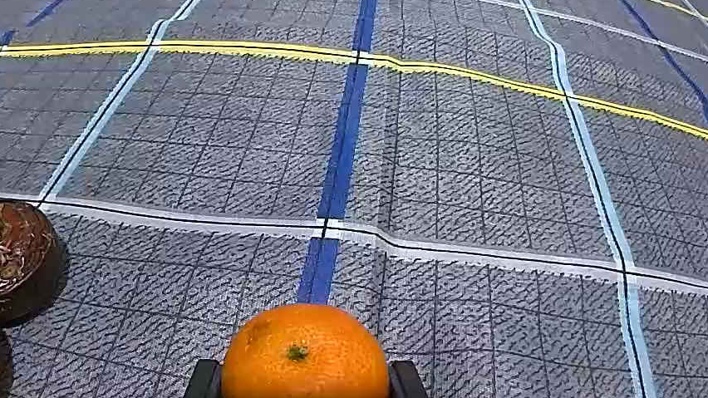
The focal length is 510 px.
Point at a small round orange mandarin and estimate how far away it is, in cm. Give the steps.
Pixel: (305, 385)
Edges: (221, 387), (389, 383)
Size in pixels = sqrt((389 - 221)**2 + (387 - 383)**2) = 168 px
Real size ~ 3.6 cm
Distance = focal length * real size / size in pixels = 510 * 3.6 / 168 = 10.9 cm
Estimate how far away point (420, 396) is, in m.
0.099
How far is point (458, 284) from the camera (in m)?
0.147
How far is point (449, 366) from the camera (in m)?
0.130
